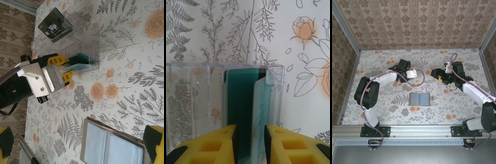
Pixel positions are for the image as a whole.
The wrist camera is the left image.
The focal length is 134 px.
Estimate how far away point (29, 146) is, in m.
0.640
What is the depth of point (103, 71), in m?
0.298
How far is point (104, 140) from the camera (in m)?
0.270
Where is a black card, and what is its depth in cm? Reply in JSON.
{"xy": [52, 28], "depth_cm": 30.5}
